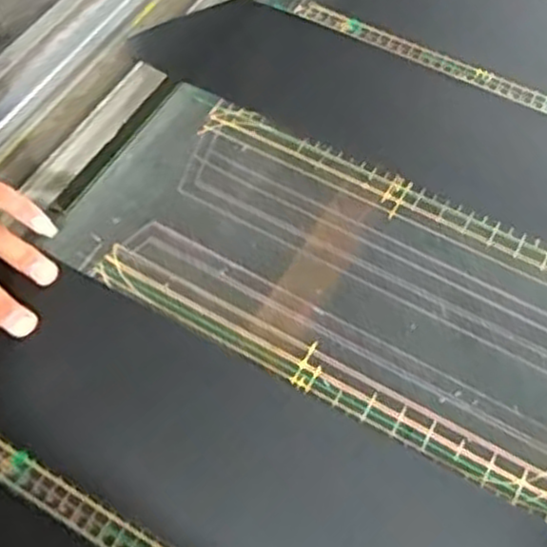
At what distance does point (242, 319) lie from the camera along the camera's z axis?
514mm

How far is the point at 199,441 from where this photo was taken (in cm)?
48.4

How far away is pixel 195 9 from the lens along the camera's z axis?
2.104 feet

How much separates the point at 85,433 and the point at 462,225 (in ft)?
0.895

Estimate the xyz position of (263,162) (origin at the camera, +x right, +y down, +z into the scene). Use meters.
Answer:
(-0.006, -0.085, 0.563)

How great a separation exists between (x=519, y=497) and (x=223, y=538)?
0.556ft

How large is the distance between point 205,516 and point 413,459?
0.400 feet

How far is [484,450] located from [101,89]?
399mm

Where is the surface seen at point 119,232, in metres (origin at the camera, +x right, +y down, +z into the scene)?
(-0.106, -0.032, 0.555)

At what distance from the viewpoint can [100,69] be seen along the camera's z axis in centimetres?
61.5

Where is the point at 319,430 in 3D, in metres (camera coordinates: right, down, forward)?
(0.030, 0.092, 0.477)

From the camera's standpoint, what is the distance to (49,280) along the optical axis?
1.790ft

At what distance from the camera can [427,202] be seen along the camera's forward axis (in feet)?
1.725

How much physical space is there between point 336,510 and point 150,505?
0.348 feet

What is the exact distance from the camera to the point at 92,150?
0.626m

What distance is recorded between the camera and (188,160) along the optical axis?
0.574m

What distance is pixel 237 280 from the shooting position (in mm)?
528

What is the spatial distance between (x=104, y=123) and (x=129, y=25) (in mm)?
86
